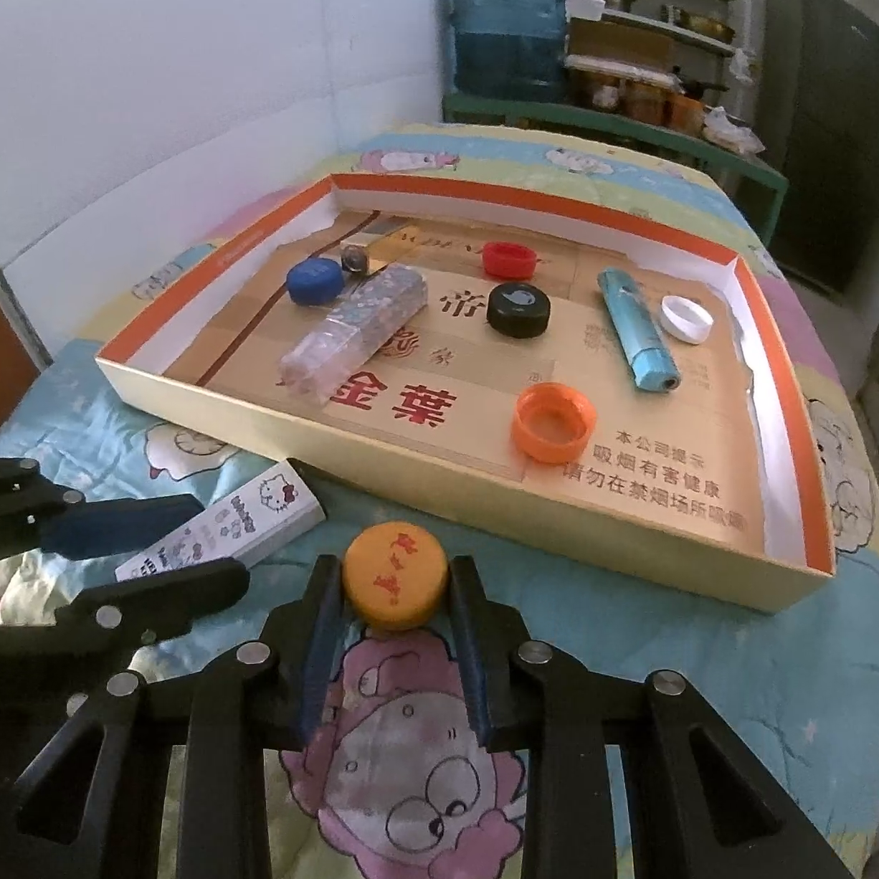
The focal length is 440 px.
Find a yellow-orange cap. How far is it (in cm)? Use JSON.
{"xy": [394, 575], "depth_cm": 11.6}
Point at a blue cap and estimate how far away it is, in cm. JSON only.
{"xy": [316, 280], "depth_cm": 21.0}
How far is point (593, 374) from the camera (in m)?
0.18
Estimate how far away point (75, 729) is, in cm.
5.0
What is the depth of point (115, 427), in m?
0.18
